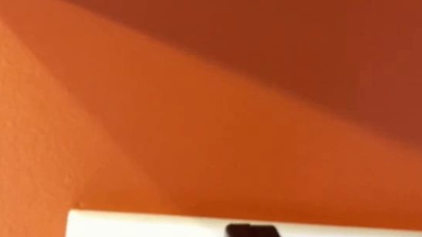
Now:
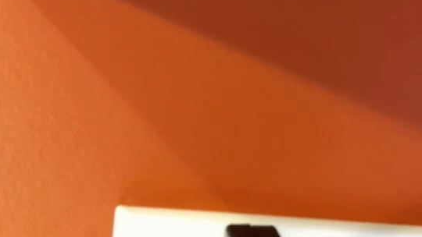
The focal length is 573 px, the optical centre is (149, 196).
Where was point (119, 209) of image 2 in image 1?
[72, 213]
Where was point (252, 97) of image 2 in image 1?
[208, 101]
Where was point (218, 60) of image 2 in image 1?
[175, 66]
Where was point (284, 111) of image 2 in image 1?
[240, 115]
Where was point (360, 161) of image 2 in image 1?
[314, 164]
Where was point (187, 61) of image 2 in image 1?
[144, 68]
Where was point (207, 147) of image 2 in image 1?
[162, 152]
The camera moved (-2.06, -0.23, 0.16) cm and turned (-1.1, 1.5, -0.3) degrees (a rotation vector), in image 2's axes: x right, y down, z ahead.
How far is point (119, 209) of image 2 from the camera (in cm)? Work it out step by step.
Same point in image 1: (72, 213)
Lens distortion: small
Without the rotation = (72, 213) rotated by (1.1, -1.5, 0.3) degrees = (57, 202)
Shift in x = 57 - 119 = -62 px
Pixels from centre = 57 - 149 = -92 px
Depth = (focal length × move right - pixels from centre × move ahead) / shift = (573 × (-2.06) - (-92) × 0.16) / (-62) = (-1180.38 - (-14.72)) / (-62) = -1165.66 / (-62) = 18.8 cm
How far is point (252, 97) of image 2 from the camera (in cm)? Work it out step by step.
Same point in image 1: (208, 101)
Lens distortion: small
Without the rotation = (208, 101) rotated by (1.1, -1.5, 0.3) degrees = (194, 90)
Shift in x = 194 - 252 = -58 px
Pixels from centre = 194 - 149 = 45 px
Depth = (focal length × move right - pixels from centre × move ahead) / shift = (573 × (-2.06) - 45 × 0.16) / (-58) = (-1180.38 - 7.2) / (-58) = -1187.58 / (-58) = 20.5 cm
